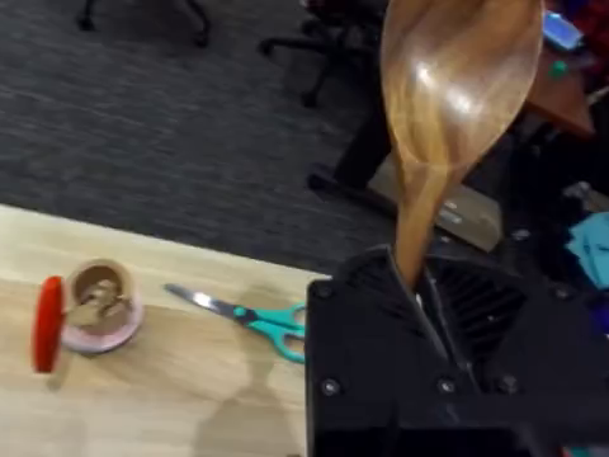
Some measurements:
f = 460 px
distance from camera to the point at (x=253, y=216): 1.88 m
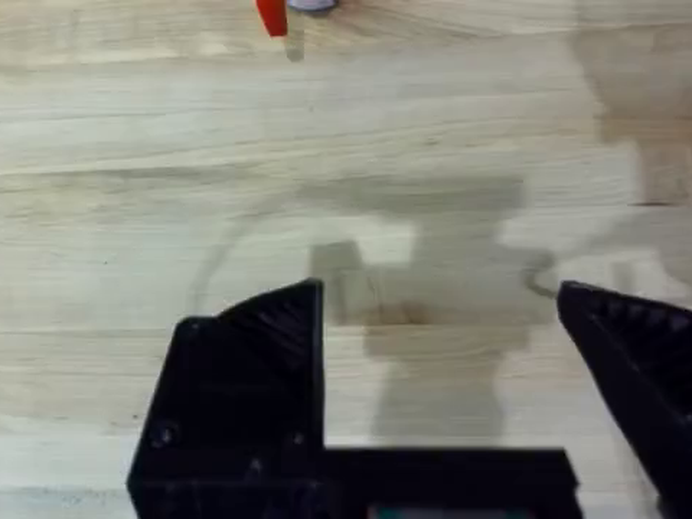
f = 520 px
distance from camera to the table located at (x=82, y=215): 0.45 m
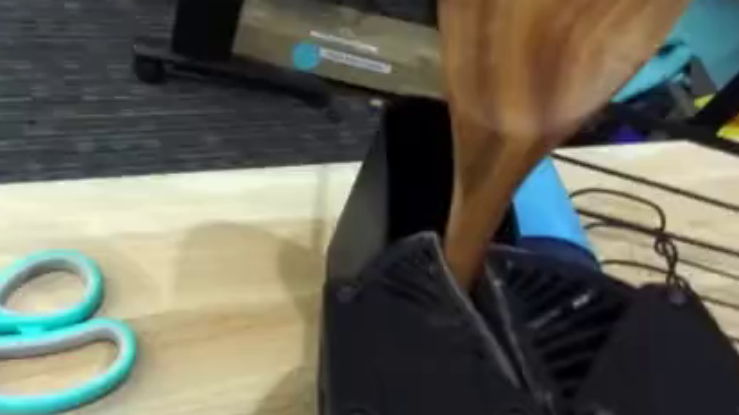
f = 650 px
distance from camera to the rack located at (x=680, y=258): 0.48 m
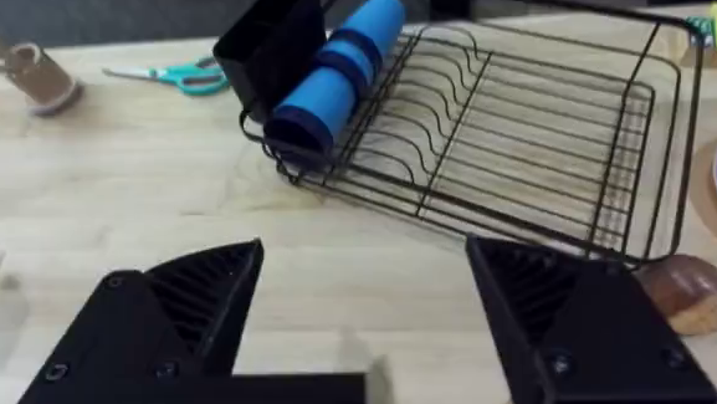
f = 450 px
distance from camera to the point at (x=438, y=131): 0.54 m
